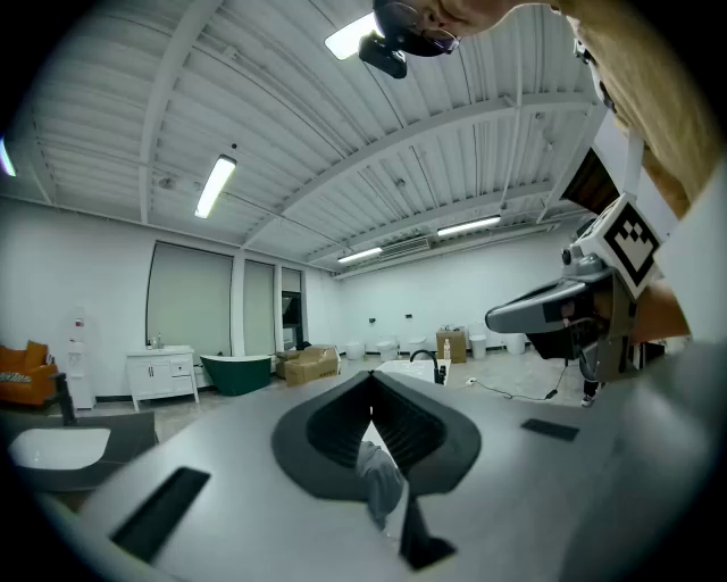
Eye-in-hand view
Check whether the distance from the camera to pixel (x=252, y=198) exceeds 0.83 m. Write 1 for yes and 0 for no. 1
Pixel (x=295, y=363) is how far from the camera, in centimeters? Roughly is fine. about 263 cm
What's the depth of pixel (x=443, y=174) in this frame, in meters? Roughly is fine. about 2.00 m
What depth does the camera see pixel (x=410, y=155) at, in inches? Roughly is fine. about 67 in
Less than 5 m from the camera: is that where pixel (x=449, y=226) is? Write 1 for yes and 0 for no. 1
